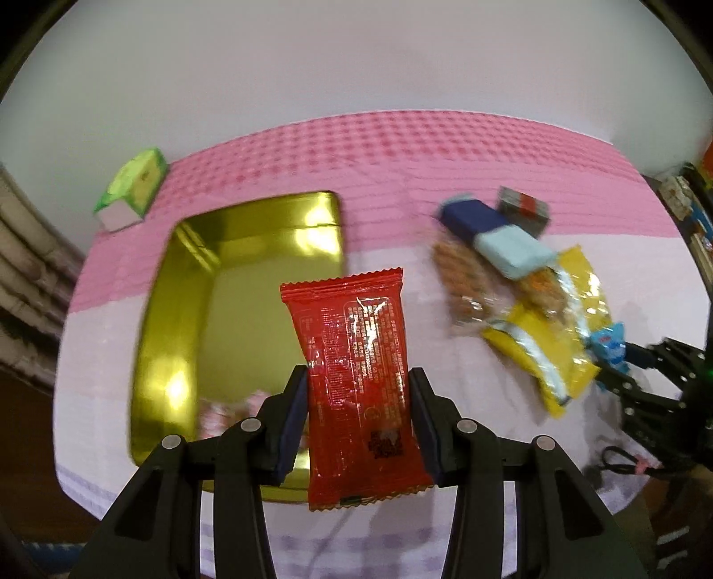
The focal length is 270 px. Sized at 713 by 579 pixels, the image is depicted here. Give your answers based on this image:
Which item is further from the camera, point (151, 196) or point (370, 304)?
point (151, 196)

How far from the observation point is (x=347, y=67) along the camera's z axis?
30.7 cm

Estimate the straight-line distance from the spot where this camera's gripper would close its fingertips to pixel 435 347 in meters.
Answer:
0.098

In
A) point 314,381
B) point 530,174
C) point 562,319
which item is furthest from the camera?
point 530,174

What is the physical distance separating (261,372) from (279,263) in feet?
0.336

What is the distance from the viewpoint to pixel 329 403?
11.2cm

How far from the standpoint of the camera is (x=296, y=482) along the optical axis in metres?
0.165

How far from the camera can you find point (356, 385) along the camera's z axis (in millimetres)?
113

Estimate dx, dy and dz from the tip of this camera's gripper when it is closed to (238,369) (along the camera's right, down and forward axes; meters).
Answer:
(-0.099, 0.021, 0.078)

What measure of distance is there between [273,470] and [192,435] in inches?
7.08

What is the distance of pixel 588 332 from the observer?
187 millimetres

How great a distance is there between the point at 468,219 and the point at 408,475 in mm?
215

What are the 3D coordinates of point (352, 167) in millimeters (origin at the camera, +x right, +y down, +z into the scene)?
(-7, -167, 310)

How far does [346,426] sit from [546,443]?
0.081 m

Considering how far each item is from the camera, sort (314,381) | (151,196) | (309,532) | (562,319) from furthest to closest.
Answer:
(151,196)
(562,319)
(309,532)
(314,381)

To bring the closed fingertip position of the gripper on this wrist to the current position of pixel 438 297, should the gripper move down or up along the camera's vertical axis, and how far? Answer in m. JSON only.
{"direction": "up", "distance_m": 0.039}

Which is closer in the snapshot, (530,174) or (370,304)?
(370,304)

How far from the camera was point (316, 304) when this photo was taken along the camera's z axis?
0.122 m

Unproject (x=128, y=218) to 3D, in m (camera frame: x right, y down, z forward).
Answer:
(-0.358, -0.130, 0.301)

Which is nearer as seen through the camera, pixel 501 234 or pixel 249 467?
pixel 249 467

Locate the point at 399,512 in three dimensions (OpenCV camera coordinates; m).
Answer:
(0.030, 0.151, 0.152)

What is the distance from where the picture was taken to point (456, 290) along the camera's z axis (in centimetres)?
20.4

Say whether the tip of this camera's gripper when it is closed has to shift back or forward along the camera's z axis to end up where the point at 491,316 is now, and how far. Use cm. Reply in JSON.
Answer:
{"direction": "forward", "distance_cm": 6.5}

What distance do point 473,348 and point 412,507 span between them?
0.133 m

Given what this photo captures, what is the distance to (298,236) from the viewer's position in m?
0.263

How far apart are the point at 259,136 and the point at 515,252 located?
0.417m

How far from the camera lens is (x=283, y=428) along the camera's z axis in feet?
0.258
